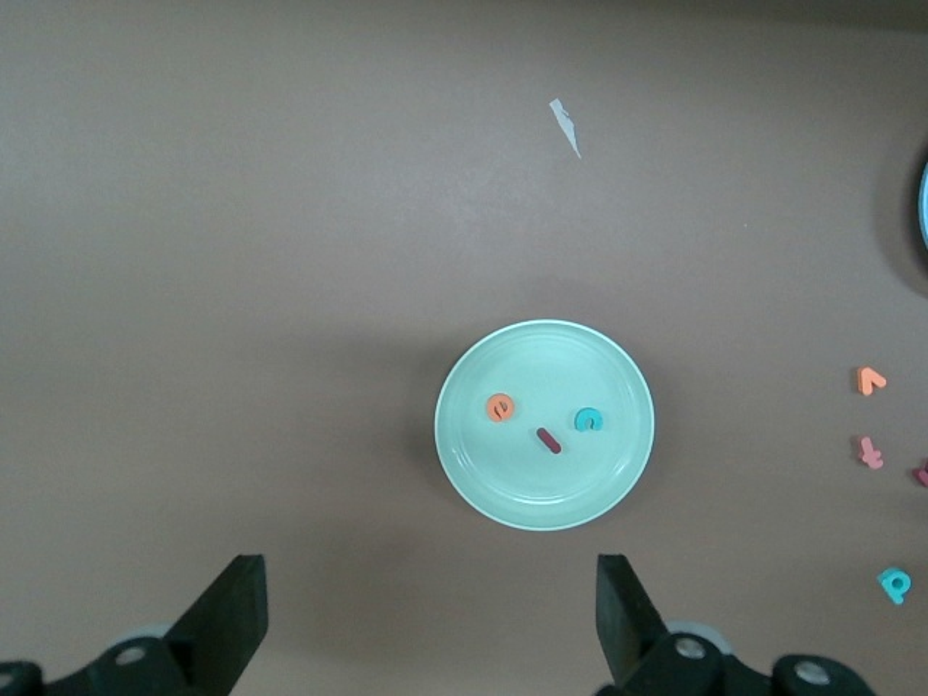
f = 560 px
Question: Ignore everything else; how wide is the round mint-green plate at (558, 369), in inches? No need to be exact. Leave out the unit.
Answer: 8

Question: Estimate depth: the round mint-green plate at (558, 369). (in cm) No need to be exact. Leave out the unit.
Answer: 51

